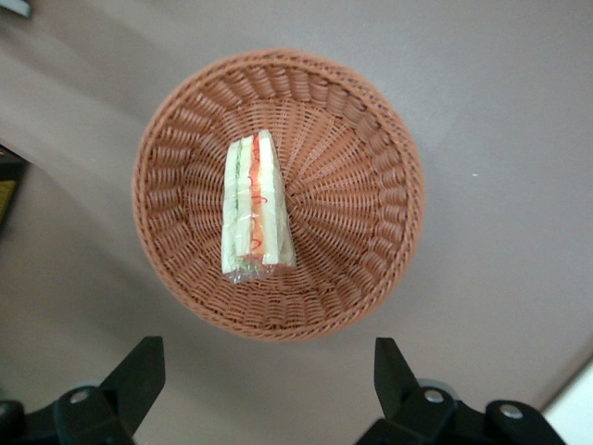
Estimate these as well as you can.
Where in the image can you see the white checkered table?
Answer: I'd need a view that shows the white checkered table, and this one doesn't.
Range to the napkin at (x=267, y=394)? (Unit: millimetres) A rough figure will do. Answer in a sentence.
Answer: I don't see any napkin in this image.
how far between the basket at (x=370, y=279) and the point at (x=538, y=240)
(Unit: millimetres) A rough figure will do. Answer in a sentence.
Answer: The Euclidean distance from the basket at (x=370, y=279) to the point at (x=538, y=240) measures 196 millimetres.
